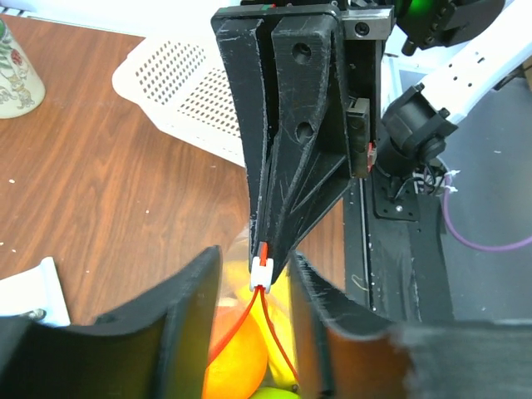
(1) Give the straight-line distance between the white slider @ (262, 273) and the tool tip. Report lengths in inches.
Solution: Straight-line range from the fingertips to the white slider @ (262, 273): 0.5 inches.
